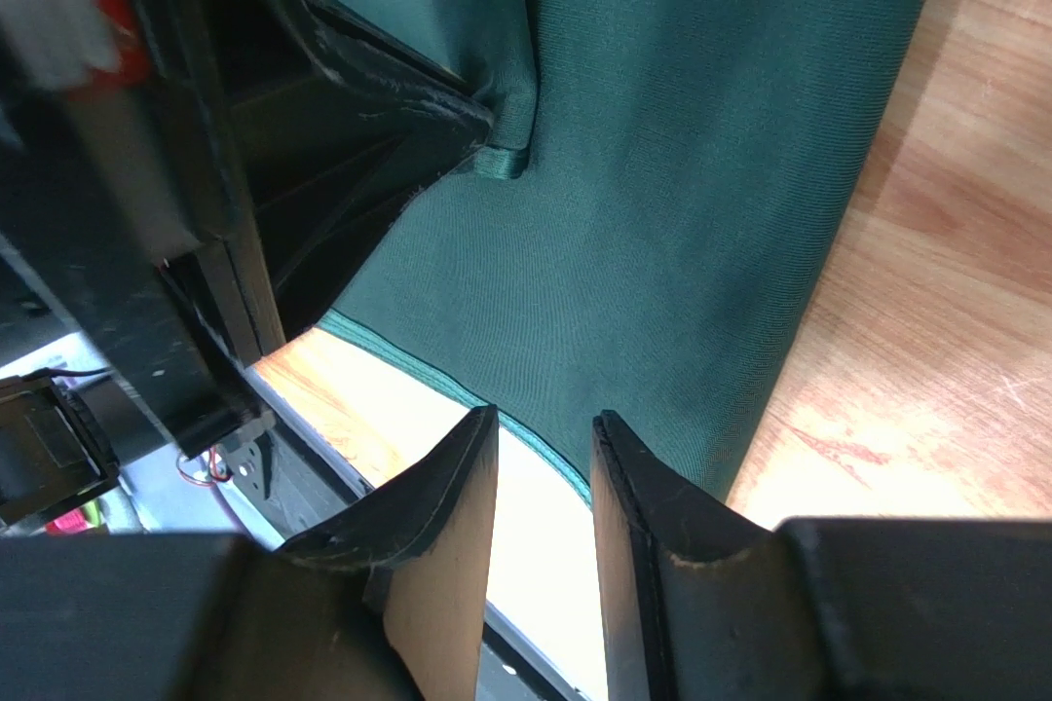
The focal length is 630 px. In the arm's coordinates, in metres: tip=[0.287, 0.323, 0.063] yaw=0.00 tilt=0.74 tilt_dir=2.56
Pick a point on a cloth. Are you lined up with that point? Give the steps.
Cloth: pixel (583, 288)
Where the gripper would land if lowered straight down: (637, 347)
Error right in the picture ≈ -0.020 m
Error up in the picture ≈ 0.013 m
Picture right, in the arm's axes = (cos(yaw), sin(yaw)) = (cos(0.00), sin(0.00)) = (1.000, 0.000)
Picture up, in the arm's axes = (-sin(yaw), cos(yaw)) = (0.000, 1.000)
Move = error right × picture right + error up × picture up = -0.020 × (1.000, 0.000) + 0.013 × (0.000, 1.000) = (-0.020, 0.013) m
Target = tip + move = (0.287, 0.323) + (-0.020, 0.013) = (0.267, 0.336) m
Length of the move = √((-0.020)² + 0.013²) = 0.024 m
Lined up (within 0.02 m)? 0.024 ≥ 0.02, so no
